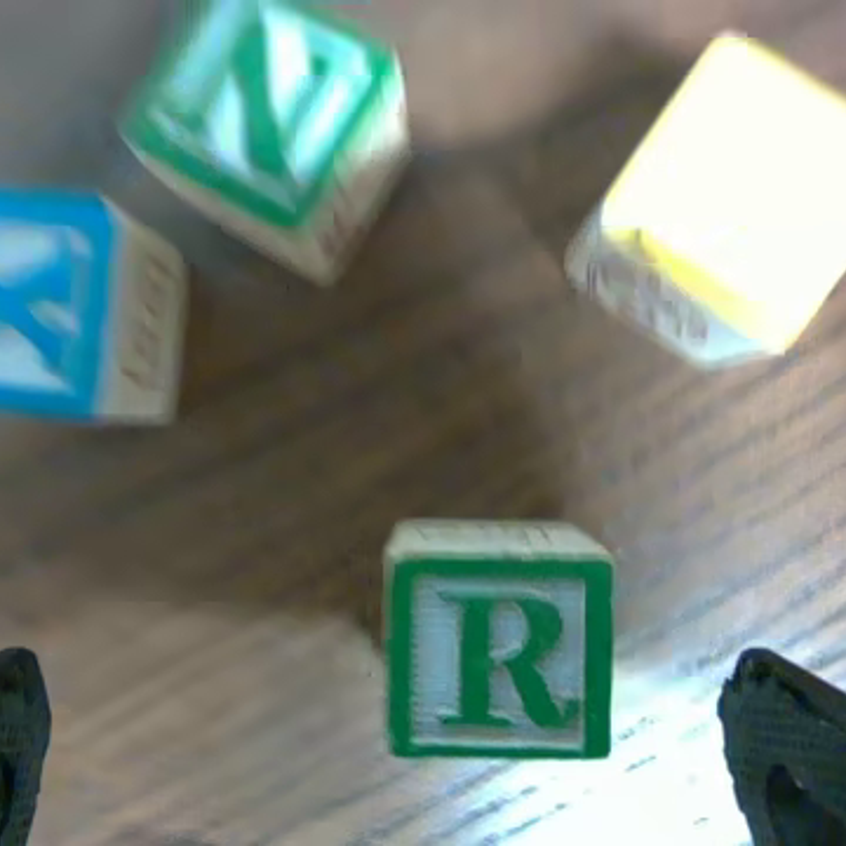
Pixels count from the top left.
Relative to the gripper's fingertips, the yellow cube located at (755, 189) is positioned 2 inches right, 2 inches up and 1 inch forward.
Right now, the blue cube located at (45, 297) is 3 inches from the gripper tips.
